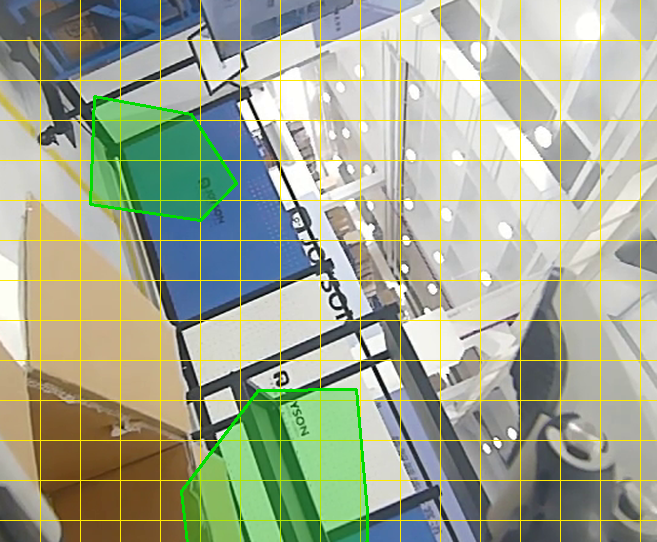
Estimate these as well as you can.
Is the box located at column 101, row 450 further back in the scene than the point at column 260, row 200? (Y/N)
N
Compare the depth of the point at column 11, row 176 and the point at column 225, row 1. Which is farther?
The point at column 225, row 1.
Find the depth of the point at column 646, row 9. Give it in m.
It's about 6.88 meters away.
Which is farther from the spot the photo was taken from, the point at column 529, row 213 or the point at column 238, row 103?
The point at column 529, row 213 lies farther out.
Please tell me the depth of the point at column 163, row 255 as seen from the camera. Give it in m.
About 3.76 meters.
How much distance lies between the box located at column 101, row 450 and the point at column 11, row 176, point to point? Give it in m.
Somewhere around 2.24 meters.
